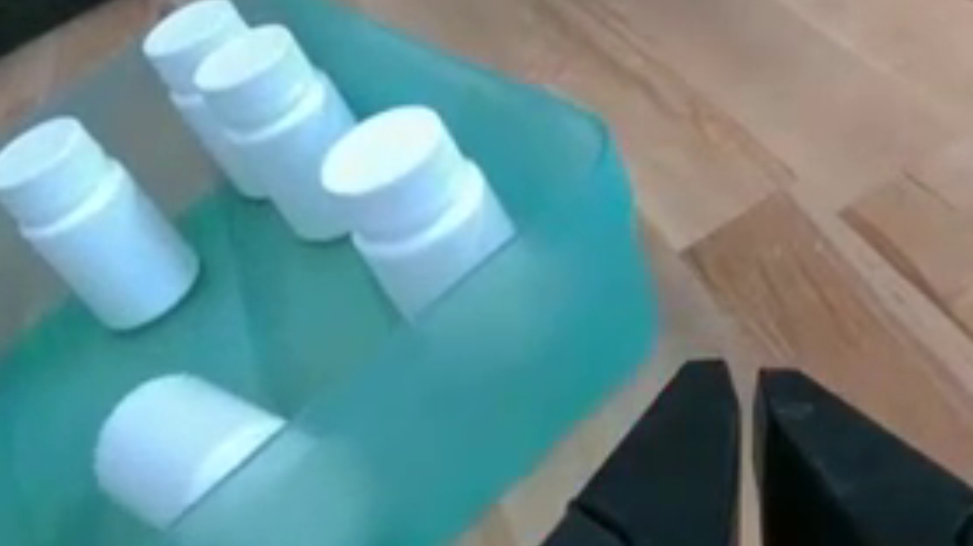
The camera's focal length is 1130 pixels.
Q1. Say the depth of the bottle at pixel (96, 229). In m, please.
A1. 0.379

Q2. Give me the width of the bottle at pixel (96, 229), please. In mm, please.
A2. 38

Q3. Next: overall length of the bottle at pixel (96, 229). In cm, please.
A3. 7.6

